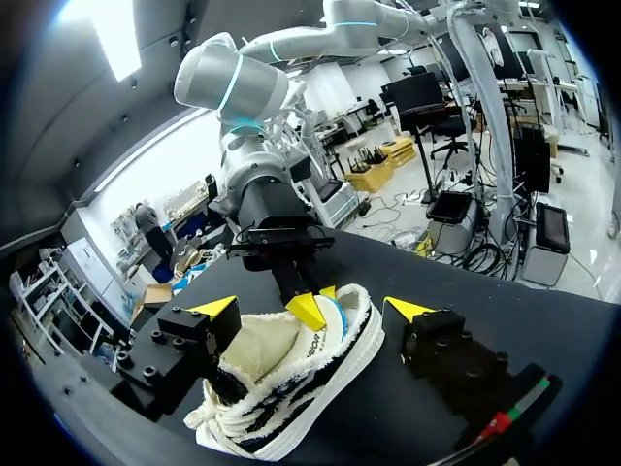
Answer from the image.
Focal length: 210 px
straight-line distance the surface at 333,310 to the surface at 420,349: 116 mm.
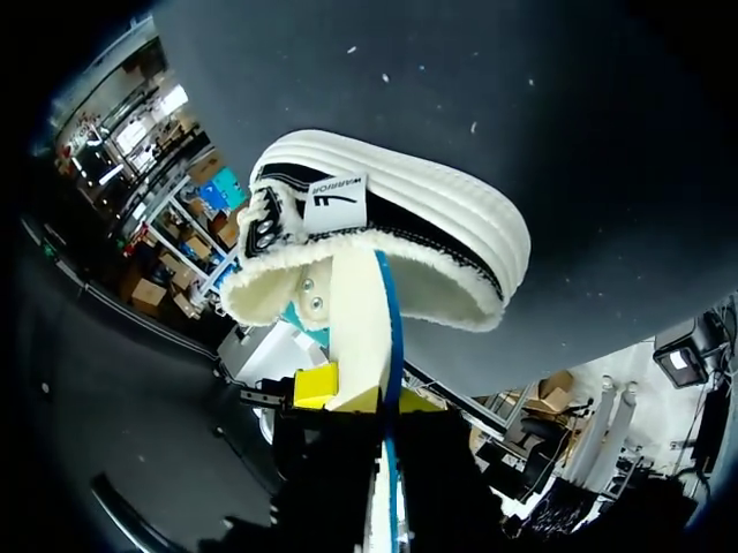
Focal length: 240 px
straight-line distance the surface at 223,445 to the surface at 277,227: 4250 mm.
